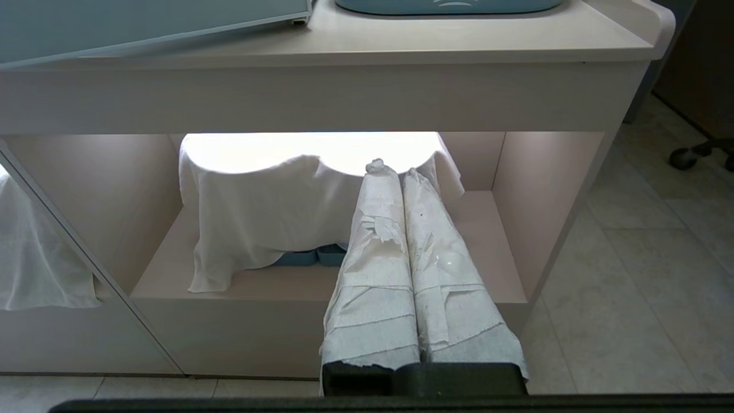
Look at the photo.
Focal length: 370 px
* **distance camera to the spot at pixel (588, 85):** 439 mm.
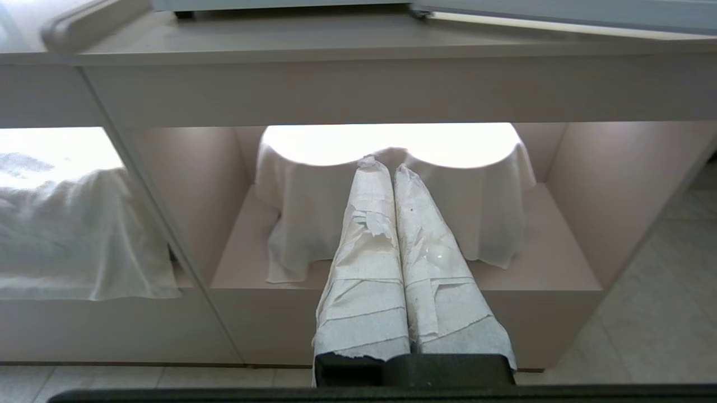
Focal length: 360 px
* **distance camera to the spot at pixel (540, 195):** 963 mm.
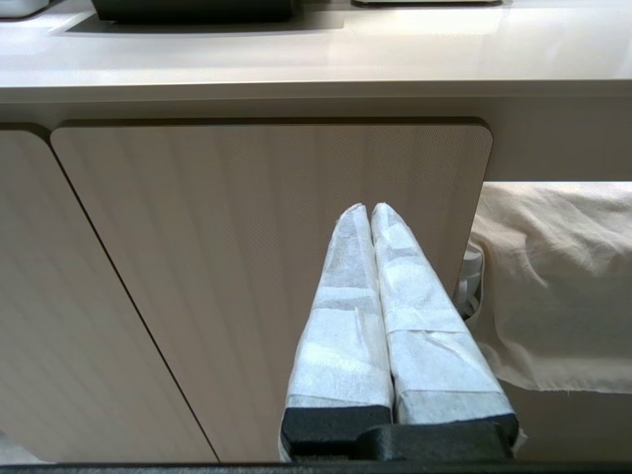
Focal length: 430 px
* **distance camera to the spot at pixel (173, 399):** 758 mm.
